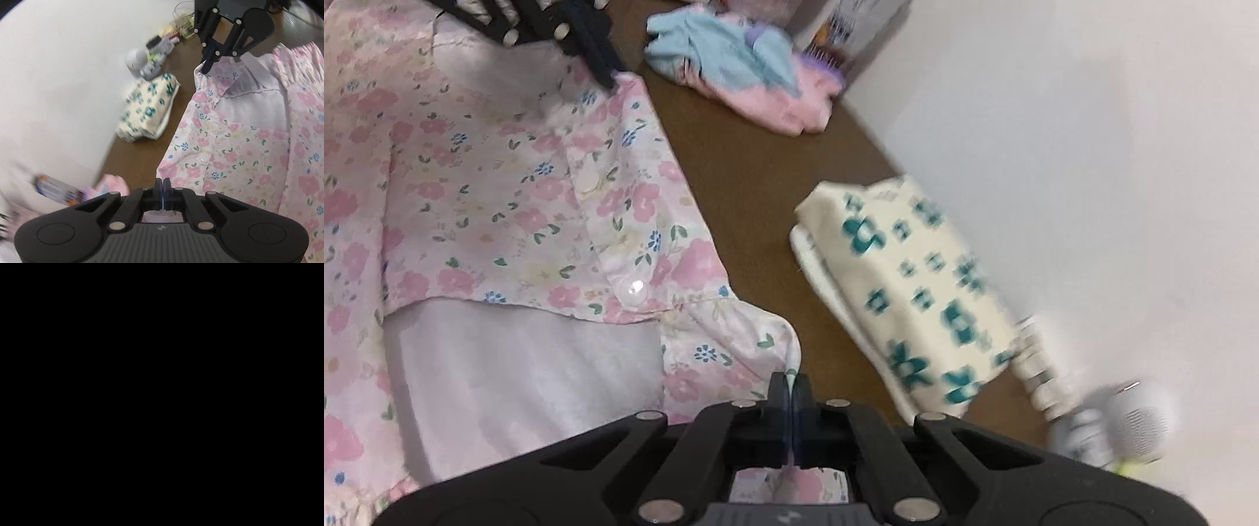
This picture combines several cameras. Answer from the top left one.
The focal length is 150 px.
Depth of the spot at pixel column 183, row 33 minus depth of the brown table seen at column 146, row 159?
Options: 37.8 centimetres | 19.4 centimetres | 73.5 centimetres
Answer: 19.4 centimetres
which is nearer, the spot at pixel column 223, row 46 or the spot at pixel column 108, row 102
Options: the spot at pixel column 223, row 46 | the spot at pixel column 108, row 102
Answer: the spot at pixel column 223, row 46
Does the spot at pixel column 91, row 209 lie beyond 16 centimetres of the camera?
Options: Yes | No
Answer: No
